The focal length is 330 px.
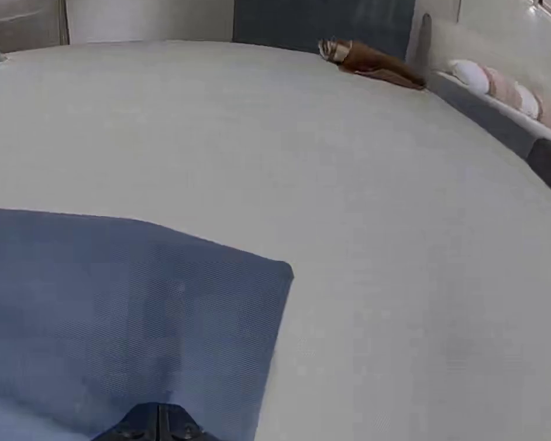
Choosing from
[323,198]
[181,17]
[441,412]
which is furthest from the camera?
[181,17]

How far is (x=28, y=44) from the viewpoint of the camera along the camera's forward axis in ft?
5.40

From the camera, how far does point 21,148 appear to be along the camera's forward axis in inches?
10.44

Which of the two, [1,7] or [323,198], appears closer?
[323,198]

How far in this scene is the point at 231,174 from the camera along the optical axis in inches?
10.74

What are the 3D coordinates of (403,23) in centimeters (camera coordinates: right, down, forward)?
(120.4, -164.8, 248.4)

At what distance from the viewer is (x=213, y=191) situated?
248mm

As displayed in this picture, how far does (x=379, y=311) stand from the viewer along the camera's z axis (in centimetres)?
18.6

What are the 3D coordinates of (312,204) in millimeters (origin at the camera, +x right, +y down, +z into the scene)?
(29, -13, 261)

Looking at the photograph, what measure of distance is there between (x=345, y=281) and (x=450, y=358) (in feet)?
0.26

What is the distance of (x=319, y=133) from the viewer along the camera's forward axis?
395 millimetres

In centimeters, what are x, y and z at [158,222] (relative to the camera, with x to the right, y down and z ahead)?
(-7.5, 0.0, 20.6)

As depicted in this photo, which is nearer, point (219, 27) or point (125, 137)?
point (125, 137)

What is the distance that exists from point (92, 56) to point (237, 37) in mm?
2024

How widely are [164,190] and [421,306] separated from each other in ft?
0.64

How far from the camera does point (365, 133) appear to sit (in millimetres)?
436

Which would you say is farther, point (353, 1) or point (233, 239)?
point (353, 1)

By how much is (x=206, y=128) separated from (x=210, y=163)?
0.278 feet

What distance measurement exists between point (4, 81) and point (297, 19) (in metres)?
2.43

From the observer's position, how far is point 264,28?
8.073 feet

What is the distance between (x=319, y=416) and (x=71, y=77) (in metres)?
0.67

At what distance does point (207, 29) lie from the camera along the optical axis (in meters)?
2.39

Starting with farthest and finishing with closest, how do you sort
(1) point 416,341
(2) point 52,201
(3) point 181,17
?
(3) point 181,17 > (2) point 52,201 > (1) point 416,341
